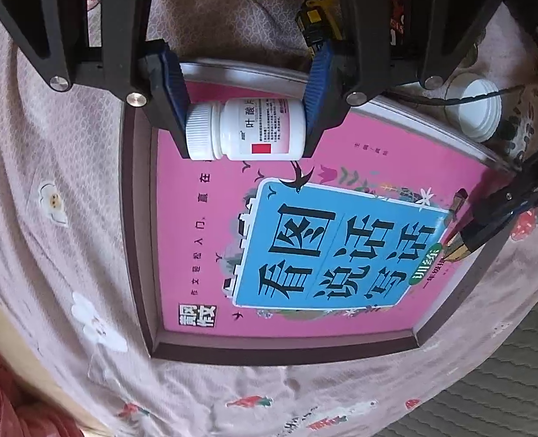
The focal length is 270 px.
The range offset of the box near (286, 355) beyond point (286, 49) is 0.115 m.
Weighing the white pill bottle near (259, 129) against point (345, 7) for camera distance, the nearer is point (345, 7).
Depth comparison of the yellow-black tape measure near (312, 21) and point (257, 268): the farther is point (257, 268).
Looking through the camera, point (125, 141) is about 0.101 m away.
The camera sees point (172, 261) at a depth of 0.173 m.
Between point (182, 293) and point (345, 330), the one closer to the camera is point (182, 293).
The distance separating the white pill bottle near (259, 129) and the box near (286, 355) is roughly 0.214 m.
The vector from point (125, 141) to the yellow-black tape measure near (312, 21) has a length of 0.097 m.
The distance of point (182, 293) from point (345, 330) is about 0.168 m.
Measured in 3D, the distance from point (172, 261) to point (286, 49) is 0.149 m.
